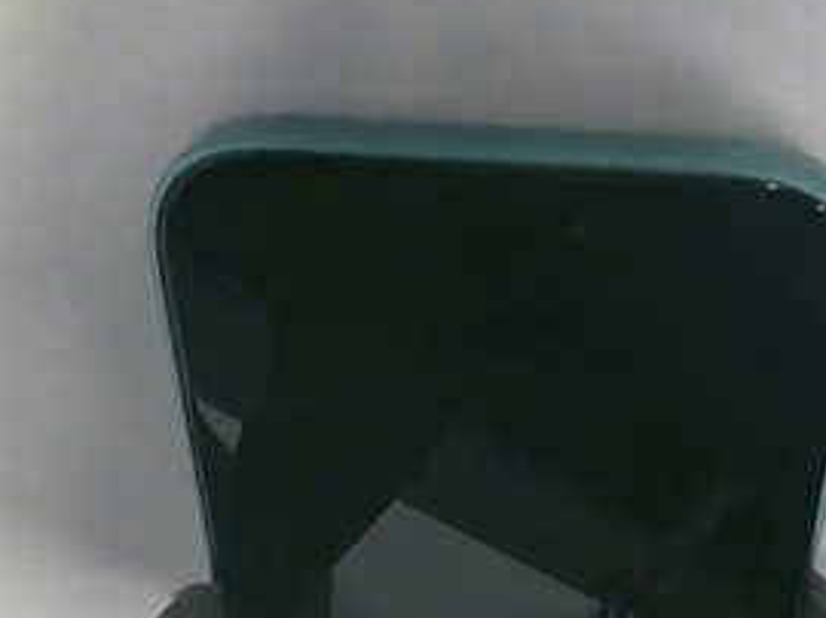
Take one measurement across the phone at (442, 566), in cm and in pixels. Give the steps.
Real span: about 6.9 cm
Edge pixels: (212, 554), (801, 586)
Apparent span = sqrt((801 - 212)^2 + (586 - 554)^2) = 590 px
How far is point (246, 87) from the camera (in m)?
0.116
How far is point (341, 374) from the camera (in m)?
0.126
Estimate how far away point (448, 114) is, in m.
0.116
